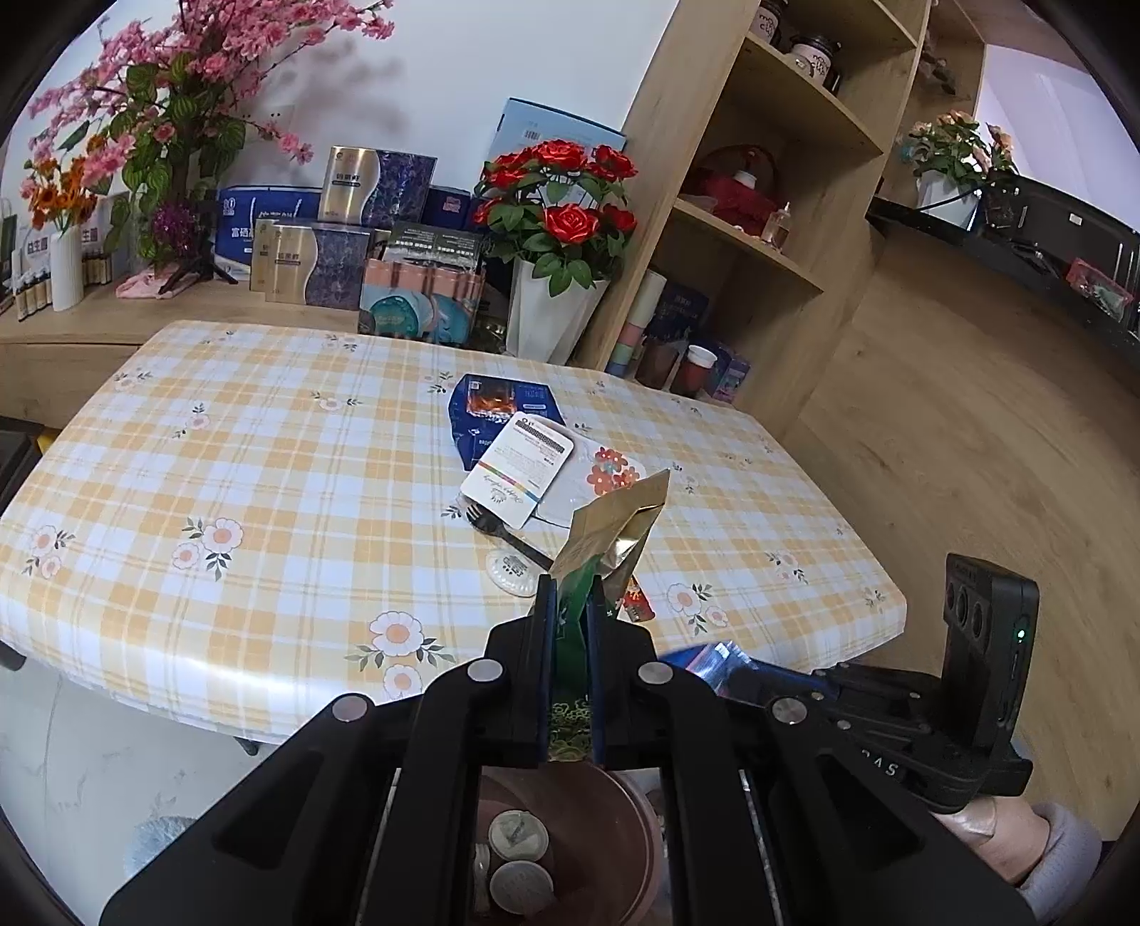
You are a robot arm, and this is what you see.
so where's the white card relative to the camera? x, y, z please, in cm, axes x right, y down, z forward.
(-4.5, -0.8, 42.3)

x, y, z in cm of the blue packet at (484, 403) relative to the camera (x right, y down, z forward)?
(-10.1, -8.6, 53.0)

